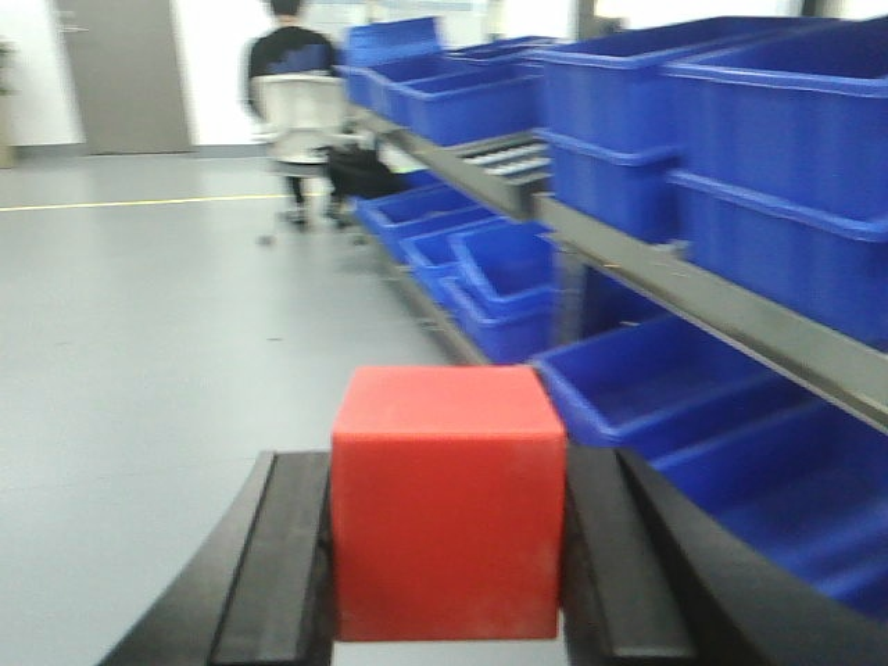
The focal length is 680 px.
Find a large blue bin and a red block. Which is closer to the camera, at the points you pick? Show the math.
Large blue bin: pixel (784, 117), depth ~ 87.5 cm
Red block: pixel (448, 472), depth ~ 9.6 cm
Comparison: 9.6 < 87.5
Closer to the camera: red block
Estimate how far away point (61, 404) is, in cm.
209.5
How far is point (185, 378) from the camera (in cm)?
225.5
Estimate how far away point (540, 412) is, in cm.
10.2
